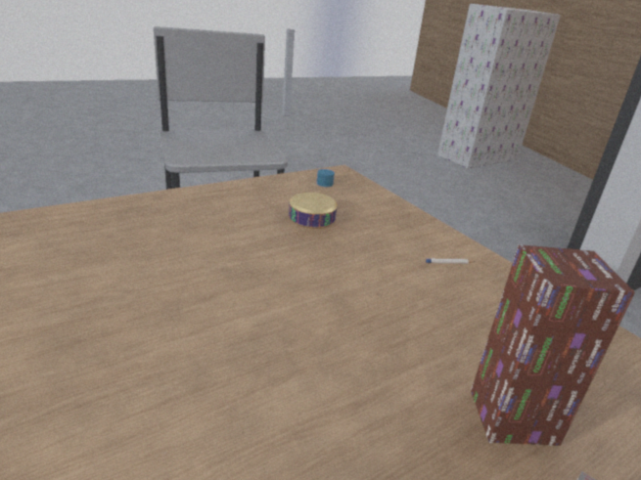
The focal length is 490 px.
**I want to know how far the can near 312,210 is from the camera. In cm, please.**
83

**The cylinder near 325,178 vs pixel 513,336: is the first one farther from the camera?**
yes

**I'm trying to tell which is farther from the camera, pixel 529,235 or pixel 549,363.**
pixel 529,235

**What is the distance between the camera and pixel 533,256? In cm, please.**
43

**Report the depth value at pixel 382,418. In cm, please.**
49

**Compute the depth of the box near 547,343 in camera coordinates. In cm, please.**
41

